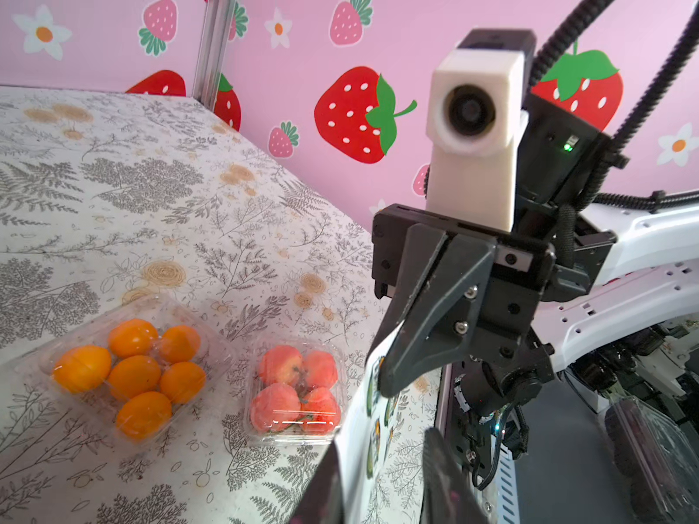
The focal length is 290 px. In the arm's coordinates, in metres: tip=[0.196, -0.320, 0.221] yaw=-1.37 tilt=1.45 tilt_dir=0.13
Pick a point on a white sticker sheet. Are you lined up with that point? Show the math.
White sticker sheet: at (358, 431)
Where the gripper would land if lowered vertically: (380, 449)
Offset right in the image ≈ -0.012 m
Offset up in the image ≈ -0.002 m
Image right, in the arm's axes = (cos(yaw), sin(yaw)) = (cos(-1.37), sin(-1.37)) = (0.199, -0.980)
Image up, in the arm's axes = (-sin(yaw), cos(yaw)) = (0.980, 0.199)
Move = offset right × image right + offset up × image up = -0.012 × (0.199, -0.980) + (-0.002) × (0.980, 0.199) = (-0.004, 0.011) m
Goal = tip + move = (0.196, -0.320) + (-0.004, 0.011) = (0.192, -0.309) m
Distance to move = √((-0.004)² + 0.011²) = 0.012 m
Lined up (within 0.02 m)? 0.012 < 0.02, so yes
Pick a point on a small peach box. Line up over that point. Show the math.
Small peach box: at (295, 389)
Where the gripper would land if lowered vertically: (380, 449)
Offset right in the image ≈ -0.007 m
Offset up in the image ≈ 0.120 m
Image right, in the arm's axes = (cos(yaw), sin(yaw)) = (cos(-1.37), sin(-1.37)) = (0.199, -0.980)
Image up, in the arm's axes = (-sin(yaw), cos(yaw)) = (0.980, 0.199)
Move = offset right × image right + offset up × image up = -0.007 × (0.199, -0.980) + 0.120 × (0.980, 0.199) = (0.116, 0.031) m
Goal = tip + move = (0.196, -0.320) + (0.116, 0.031) = (0.312, -0.289) m
Distance to move = √(0.116² + 0.031²) = 0.120 m
Lined up already (within 0.02 m)? 0.120 ≥ 0.02, so no
